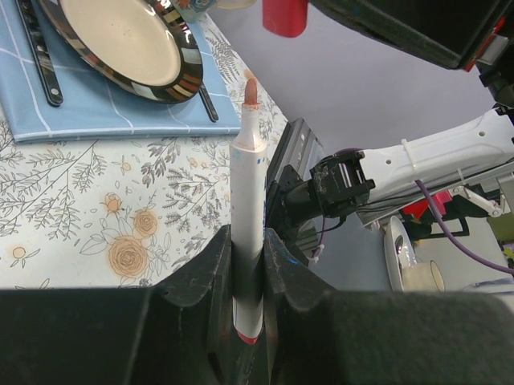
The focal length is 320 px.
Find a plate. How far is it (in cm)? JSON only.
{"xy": [138, 42], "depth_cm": 40.6}
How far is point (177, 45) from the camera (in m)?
0.458
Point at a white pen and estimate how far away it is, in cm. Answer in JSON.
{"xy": [249, 164], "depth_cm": 10.0}
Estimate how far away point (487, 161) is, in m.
0.420
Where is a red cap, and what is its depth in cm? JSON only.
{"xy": [284, 16], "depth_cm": 8.0}
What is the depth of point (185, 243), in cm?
35.8
